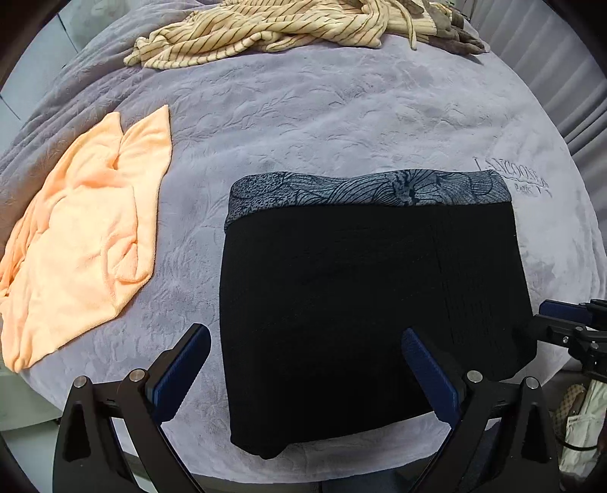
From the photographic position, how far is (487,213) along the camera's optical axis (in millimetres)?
178

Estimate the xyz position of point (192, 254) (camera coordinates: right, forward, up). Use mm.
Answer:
(-118, 225, 2)

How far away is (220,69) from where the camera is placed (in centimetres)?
29.1

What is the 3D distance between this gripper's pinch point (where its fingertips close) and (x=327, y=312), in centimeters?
3.4

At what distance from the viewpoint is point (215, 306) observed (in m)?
0.213

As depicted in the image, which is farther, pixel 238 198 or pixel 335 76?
pixel 335 76

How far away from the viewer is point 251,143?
0.870ft

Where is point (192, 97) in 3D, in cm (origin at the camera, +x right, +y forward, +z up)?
(-17.8, 27.7, 25.5)

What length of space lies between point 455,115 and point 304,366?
16.60 inches

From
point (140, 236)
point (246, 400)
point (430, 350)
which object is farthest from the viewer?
point (140, 236)

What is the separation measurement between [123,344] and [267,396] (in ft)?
0.617

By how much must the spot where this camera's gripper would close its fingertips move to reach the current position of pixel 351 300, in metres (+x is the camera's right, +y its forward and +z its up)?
(0.034, 0.033, 0.003)

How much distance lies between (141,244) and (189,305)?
0.312 feet

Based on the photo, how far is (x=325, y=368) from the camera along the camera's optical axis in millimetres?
144

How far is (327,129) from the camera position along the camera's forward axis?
0.272 m

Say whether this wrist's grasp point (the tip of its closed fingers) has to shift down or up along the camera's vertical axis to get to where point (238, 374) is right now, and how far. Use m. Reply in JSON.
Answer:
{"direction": "down", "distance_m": 0.051}

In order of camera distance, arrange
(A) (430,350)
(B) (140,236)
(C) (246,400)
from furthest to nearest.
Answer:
(B) (140,236), (C) (246,400), (A) (430,350)

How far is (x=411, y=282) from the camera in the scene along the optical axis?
0.167 meters

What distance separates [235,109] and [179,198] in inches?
5.99

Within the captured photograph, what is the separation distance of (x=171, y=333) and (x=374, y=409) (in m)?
0.200

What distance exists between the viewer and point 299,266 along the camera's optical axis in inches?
6.74

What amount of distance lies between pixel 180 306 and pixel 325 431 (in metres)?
0.177

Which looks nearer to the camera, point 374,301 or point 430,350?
point 430,350

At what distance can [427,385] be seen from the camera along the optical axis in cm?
7.8

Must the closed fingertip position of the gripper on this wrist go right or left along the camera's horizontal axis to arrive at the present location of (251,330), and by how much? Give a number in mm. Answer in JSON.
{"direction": "left", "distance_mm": 37}

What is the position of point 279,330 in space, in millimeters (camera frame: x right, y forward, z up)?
(-17, 155, -51)

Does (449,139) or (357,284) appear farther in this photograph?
(449,139)
